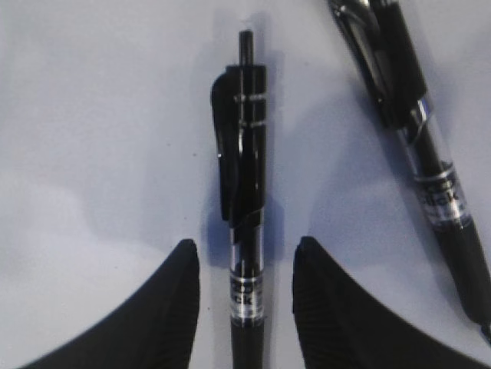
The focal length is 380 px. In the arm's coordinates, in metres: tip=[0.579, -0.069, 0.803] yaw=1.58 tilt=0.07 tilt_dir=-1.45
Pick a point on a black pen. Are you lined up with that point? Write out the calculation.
Black pen: pixel (245, 184)
Spot straight below the gripper: (243, 249)
Offset right in the image ≈ 0.000 m
Offset up in the image ≈ 0.023 m
Image right, in the arm's axes = (cos(yaw), sin(yaw)) = (cos(1.58), sin(1.58)) = (-0.009, 1.000)
Image up, in the arm's axes = (-sin(yaw), cos(yaw)) = (-1.000, -0.009)
Move = offset right × image right + offset up × image up = 0.000 × (-0.009, 1.000) + 0.023 × (-1.000, -0.009) = (-0.023, 0.000) m
New position = tip + move = (0.579, -0.069) + (-0.023, 0.000) = (0.556, -0.069) m
Length of the move = √((-0.023)² + 0.000²) = 0.023 m
Lined up (within 0.02 m)? 0.023 ≥ 0.02, so no
